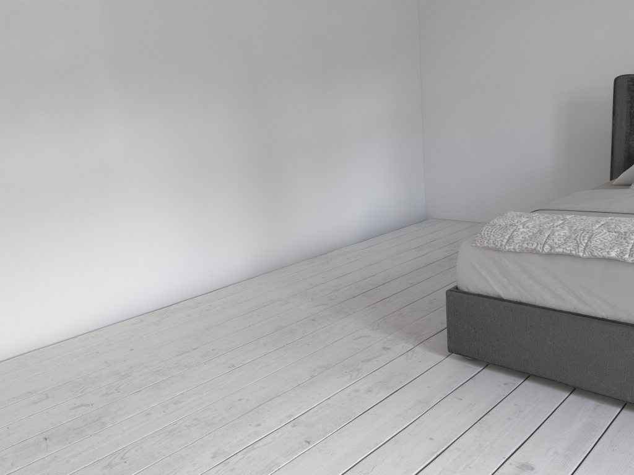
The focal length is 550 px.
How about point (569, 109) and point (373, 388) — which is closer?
point (373, 388)

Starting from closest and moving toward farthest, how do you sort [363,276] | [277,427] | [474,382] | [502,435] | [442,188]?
[502,435] → [277,427] → [474,382] → [363,276] → [442,188]

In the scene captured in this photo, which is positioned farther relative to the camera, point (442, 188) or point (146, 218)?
point (442, 188)

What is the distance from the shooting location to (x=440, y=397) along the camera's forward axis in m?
2.07

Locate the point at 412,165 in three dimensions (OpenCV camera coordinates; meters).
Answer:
(0.89, -0.65, 5.12)

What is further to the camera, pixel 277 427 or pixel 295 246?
pixel 295 246

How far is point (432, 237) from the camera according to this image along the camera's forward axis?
4.55 metres

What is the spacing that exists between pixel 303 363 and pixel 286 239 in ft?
5.73

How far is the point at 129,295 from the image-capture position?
128 inches

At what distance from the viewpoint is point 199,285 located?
3.59 meters

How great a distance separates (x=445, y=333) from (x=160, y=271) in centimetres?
176

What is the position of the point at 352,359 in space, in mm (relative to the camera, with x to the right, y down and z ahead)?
(158, 552, 2439)

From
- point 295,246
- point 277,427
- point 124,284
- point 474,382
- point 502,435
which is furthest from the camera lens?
point 295,246

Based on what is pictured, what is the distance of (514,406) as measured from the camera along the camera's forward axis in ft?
6.49

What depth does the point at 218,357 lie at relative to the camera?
2.58m

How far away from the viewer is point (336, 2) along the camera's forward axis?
422 centimetres

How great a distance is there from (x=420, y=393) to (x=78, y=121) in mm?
2233

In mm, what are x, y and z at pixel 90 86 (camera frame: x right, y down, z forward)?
(-1227, -805, 2968)

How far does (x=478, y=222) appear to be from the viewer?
496 centimetres

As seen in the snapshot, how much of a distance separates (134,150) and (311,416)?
195 cm

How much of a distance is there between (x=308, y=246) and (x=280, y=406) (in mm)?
2250

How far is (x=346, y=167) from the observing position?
176 inches

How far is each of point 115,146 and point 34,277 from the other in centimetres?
83
